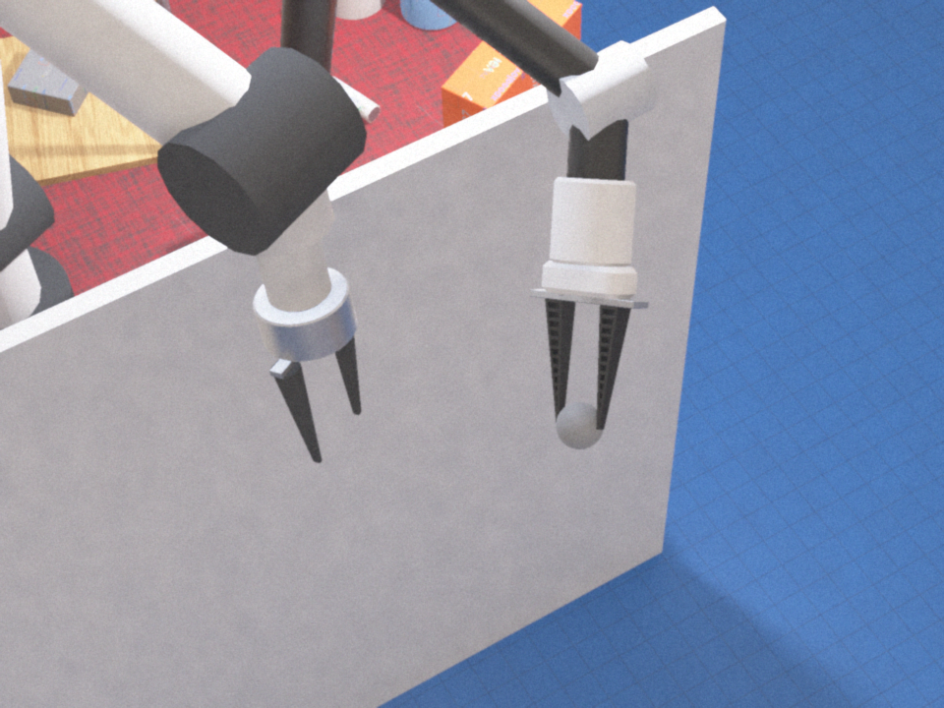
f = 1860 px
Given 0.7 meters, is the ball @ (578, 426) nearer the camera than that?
No
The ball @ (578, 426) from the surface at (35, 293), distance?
0.64 meters
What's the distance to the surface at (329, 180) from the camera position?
1.42 meters
